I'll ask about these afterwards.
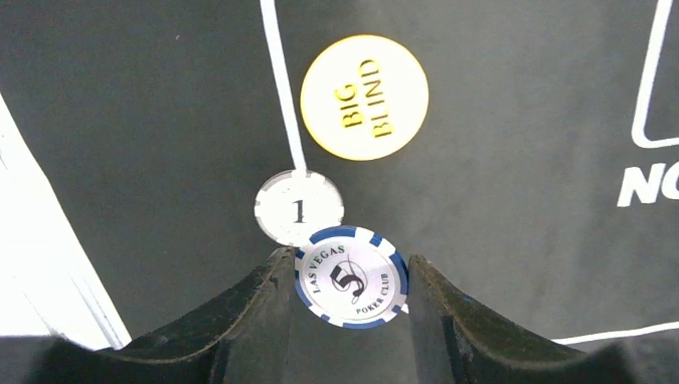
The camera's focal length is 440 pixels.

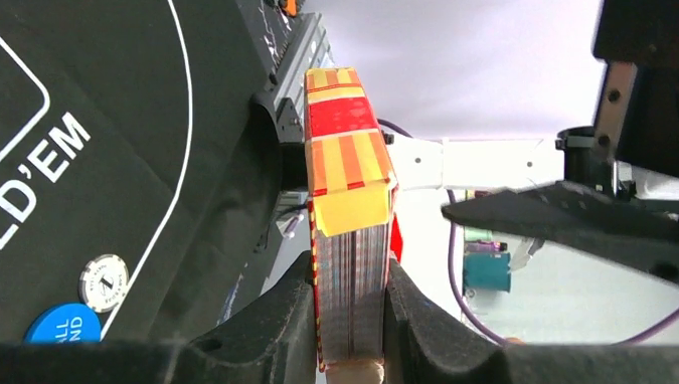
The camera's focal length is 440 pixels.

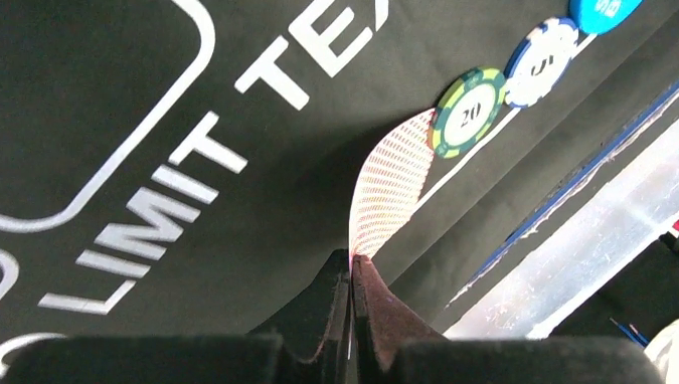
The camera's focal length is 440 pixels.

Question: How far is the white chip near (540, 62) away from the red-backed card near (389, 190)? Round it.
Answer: 3 inches

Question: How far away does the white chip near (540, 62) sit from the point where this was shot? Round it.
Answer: 7 inches

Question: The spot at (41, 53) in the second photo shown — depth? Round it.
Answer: 10 inches

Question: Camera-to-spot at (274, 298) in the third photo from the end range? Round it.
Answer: 4 inches

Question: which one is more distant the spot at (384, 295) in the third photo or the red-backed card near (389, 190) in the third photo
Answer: the red-backed card near (389, 190) in the third photo

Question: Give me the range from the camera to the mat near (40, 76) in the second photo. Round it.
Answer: 10 inches

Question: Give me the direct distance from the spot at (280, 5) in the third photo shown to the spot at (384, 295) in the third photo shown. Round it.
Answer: 3 inches

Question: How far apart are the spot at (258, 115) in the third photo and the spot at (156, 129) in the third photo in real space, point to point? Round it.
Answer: 1 inch

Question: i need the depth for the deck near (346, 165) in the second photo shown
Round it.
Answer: 4 inches

